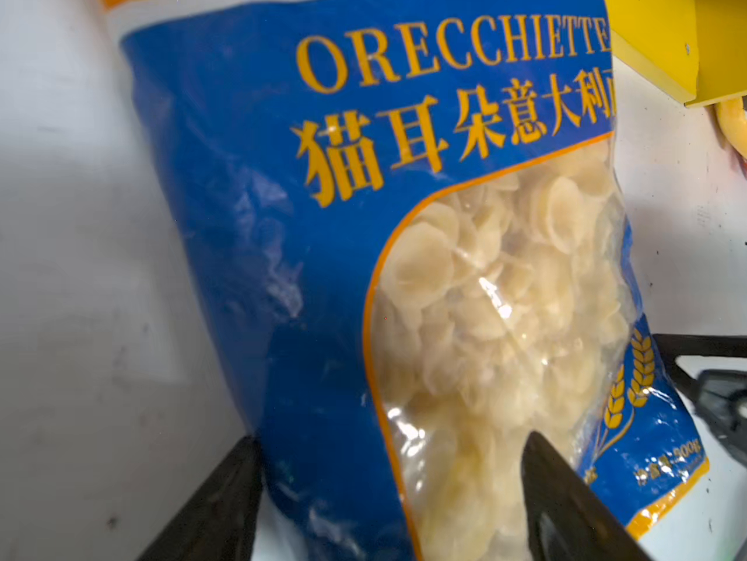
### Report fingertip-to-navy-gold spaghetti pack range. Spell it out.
nine centimetres

